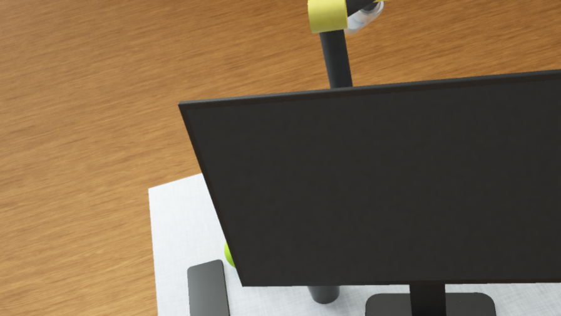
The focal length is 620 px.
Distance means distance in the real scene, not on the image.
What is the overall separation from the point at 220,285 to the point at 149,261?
3.451 ft

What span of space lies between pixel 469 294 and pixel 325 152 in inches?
17.91

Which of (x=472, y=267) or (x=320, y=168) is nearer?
(x=320, y=168)

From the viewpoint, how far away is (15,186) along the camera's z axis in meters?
2.707

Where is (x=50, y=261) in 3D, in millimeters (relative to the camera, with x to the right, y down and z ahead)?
(-850, 383, 2292)

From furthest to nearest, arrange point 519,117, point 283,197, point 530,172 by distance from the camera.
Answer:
point 283,197 > point 530,172 > point 519,117

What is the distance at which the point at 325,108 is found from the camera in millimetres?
767

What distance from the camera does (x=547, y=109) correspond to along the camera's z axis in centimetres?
72.5

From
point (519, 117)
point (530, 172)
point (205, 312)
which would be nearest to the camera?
point (519, 117)

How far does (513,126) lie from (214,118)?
37.1cm

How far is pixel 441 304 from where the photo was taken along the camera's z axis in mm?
995

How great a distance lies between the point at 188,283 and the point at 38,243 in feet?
4.522

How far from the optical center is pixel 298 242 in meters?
0.932

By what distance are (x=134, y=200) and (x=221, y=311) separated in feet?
4.598

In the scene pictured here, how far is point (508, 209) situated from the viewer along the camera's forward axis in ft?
2.732

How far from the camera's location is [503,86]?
2.343 ft

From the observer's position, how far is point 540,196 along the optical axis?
811 mm

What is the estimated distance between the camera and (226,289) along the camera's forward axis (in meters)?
1.199

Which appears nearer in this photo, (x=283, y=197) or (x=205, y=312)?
(x=283, y=197)

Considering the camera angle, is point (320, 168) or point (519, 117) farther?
point (320, 168)

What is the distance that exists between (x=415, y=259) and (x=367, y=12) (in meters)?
0.634

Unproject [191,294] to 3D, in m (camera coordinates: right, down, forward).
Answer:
(-0.173, 0.266, 1.204)

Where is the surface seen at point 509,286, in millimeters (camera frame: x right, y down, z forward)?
(403, 226, 1090)
